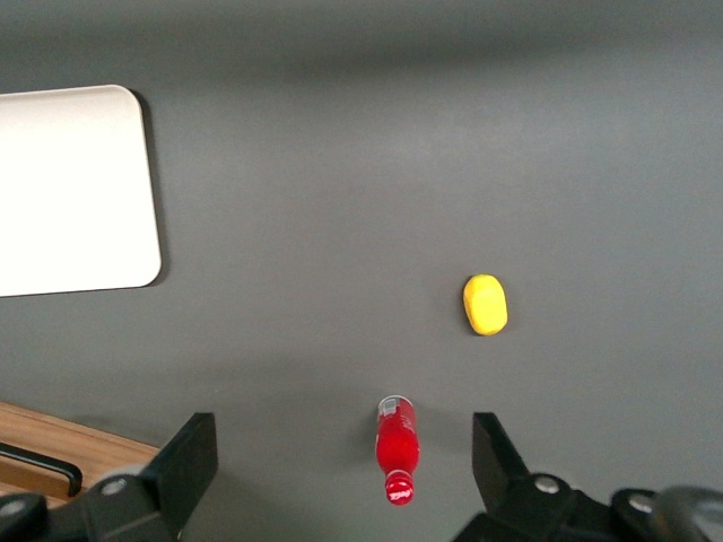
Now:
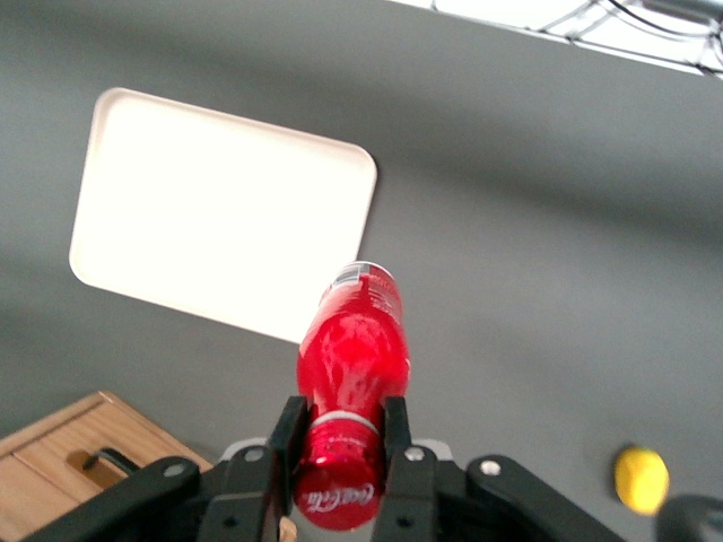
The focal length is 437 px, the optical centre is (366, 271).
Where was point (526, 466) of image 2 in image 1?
[382, 330]
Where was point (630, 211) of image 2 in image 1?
[387, 56]
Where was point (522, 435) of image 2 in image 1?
[367, 302]
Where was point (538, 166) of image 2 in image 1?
[287, 44]
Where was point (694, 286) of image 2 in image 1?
[471, 106]
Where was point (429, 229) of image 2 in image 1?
[210, 139]
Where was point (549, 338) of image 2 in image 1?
[357, 202]
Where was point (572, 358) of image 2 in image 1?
[385, 213]
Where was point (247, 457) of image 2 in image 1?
on the gripper
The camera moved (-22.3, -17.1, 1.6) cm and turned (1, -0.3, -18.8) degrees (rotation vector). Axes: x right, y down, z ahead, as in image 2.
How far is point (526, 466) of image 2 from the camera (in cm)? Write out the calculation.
Same point in image 1: (382, 330)
Lens distortion: small
With the camera's turn undone = (382, 330) rotated by (-1, 0.3, 18.8) degrees = (363, 340)
Disparity in x = 363 - 526 = -163 px
Pixels from centre = 363 - 366 = -3 px
Depth = (focal length * move right - pixels from centre * move ahead) / disparity = (437 * (-22.3) - (-3) * 1.6) / (-163) = (-9745.1 - (-4.8)) / (-163) = -9740.3 / (-163) = 59.8 cm
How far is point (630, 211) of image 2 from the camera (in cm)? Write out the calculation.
Same point in image 1: (387, 56)
Lens distortion: small
With the camera's turn undone = (387, 56) rotated by (-1, 0.3, 18.8) degrees = (456, 84)
Disparity in x = 456 - 630 = -174 px
Pixels from centre = 456 - 366 = 90 px
Depth = (focal length * move right - pixels from centre * move ahead) / disparity = (437 * (-22.3) - 90 * 1.6) / (-174) = (-9745.1 - 144) / (-174) = -9889.1 / (-174) = 56.8 cm
